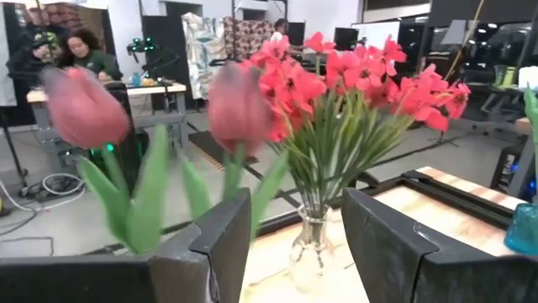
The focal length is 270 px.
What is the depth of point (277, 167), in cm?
18.0
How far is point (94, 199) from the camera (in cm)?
239.3
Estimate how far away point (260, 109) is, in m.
0.16
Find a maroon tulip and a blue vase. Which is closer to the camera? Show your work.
Maroon tulip: at (239, 109), depth ≈ 15.0 cm
Blue vase: at (522, 232), depth ≈ 50.3 cm
Comparison: 15.0 < 50.3
Answer: maroon tulip
